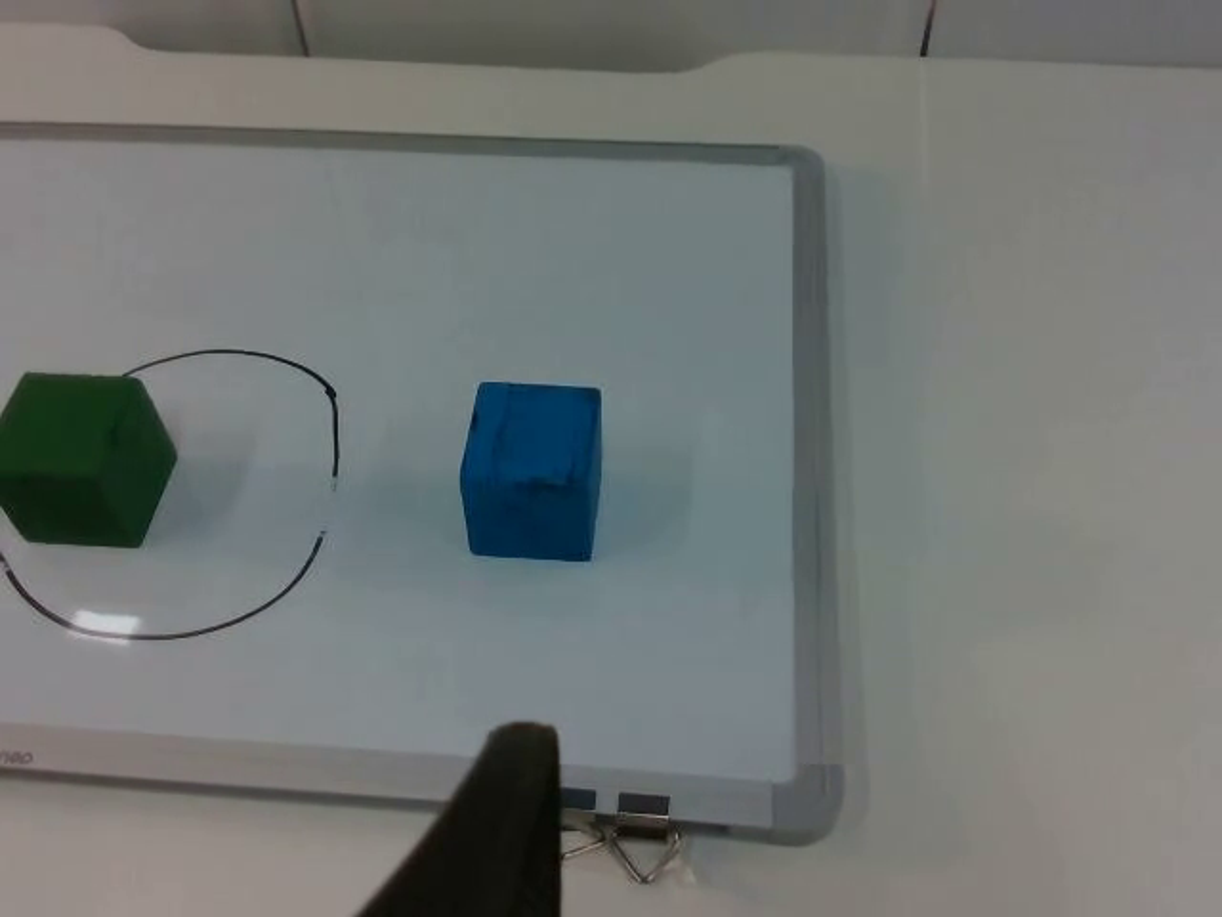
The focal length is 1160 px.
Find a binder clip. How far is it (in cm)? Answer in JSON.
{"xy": [640, 845], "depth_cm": 38.8}
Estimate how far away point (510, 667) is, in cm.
42.7
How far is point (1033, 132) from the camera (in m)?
0.629
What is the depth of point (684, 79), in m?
0.678
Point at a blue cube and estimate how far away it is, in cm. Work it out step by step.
Location: (537, 472)
Edges: (526, 559), (535, 385)
Size in the image = √((535 − 526)² + (559 − 385)²) = 174 px
Real size ≈ 6.8 cm
Depth = focal length × real size ÷ size in the image = 1160 × 6.8 ÷ 174 = 45.3 cm
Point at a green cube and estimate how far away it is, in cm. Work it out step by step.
Location: (83, 461)
Edges: (85, 544), (90, 374)
Size in the image = √((90 − 85)² + (544 − 374)²) = 170 px
Real size ≈ 6.7 cm
Depth = focal length × real size ÷ size in the image = 1160 × 6.7 ÷ 170 = 45.7 cm
